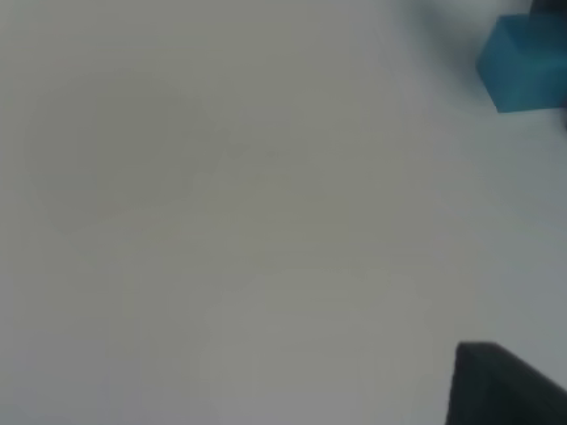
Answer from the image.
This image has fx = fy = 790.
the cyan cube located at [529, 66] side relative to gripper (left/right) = right
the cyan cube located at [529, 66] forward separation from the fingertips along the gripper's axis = 32.1 centimeters
